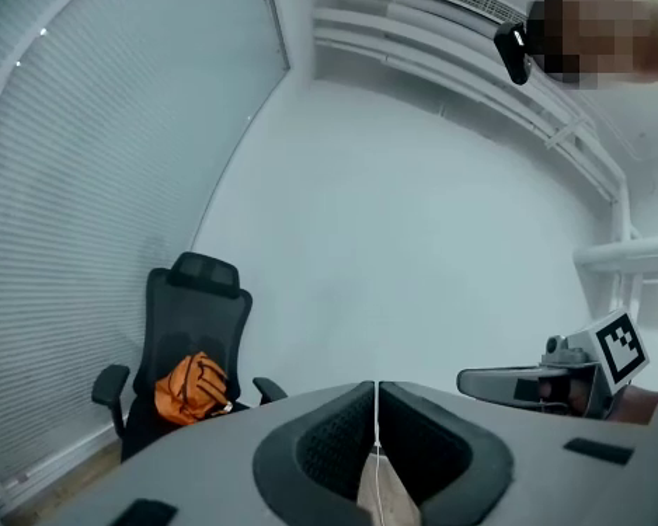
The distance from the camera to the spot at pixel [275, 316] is 116.7 centimetres.
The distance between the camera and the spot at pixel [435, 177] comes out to 129.0 centimetres.
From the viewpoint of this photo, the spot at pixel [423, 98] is 142.9 centimetres away.
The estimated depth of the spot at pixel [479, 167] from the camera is 129.5 centimetres.
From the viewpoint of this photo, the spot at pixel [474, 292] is 113.6 centimetres away.
